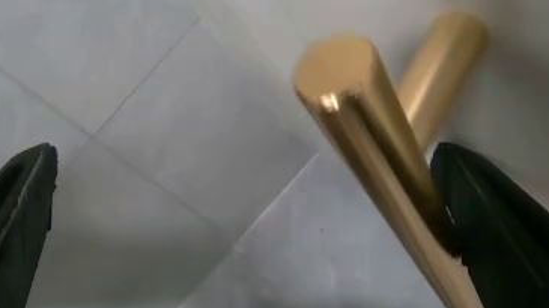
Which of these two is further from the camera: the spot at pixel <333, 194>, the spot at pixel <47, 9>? spot at pixel <333, 194>
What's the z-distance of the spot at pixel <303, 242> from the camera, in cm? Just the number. 84.7
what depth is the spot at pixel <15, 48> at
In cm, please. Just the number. 64.4
